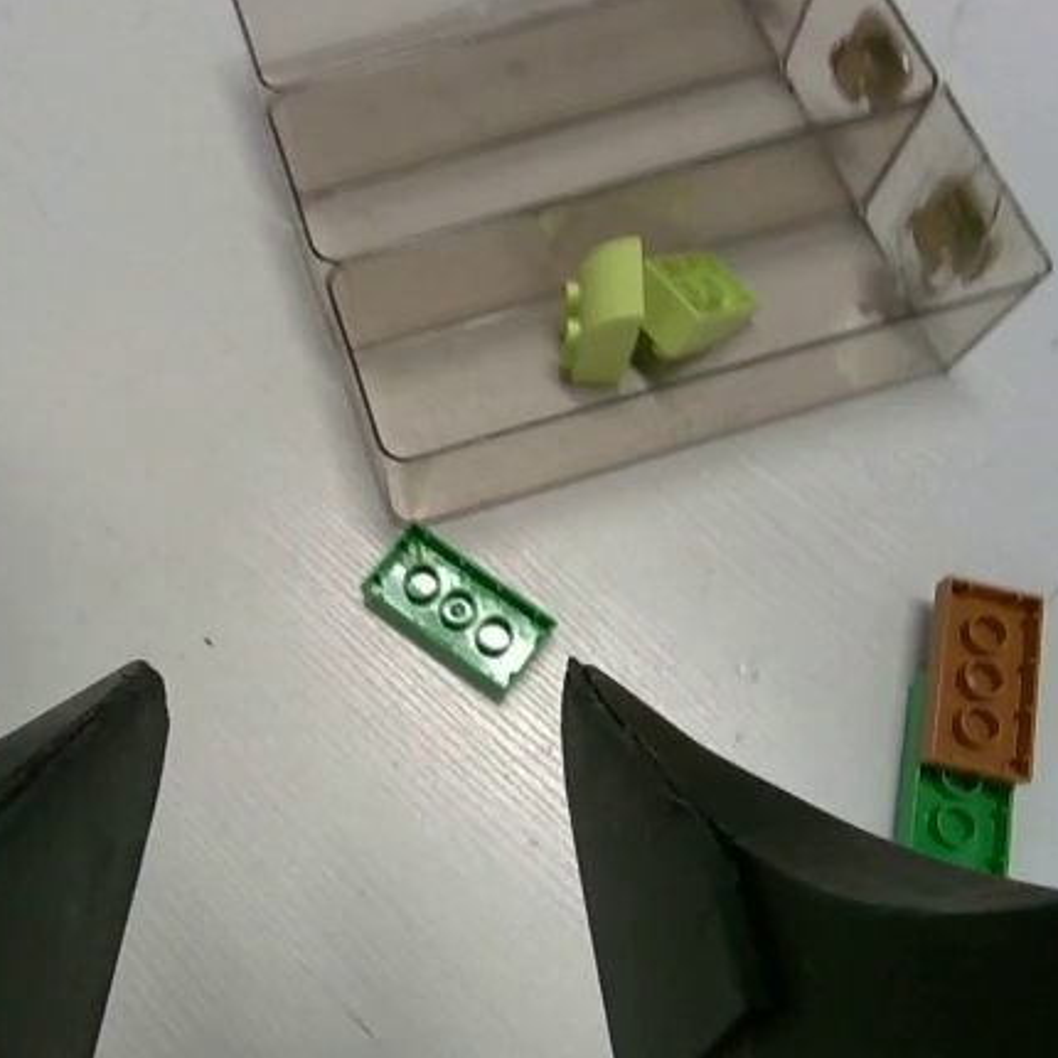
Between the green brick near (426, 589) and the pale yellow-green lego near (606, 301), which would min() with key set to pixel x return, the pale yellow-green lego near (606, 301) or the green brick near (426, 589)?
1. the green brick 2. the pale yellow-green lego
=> 1
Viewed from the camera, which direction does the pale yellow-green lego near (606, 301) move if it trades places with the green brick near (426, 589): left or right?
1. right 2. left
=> 2
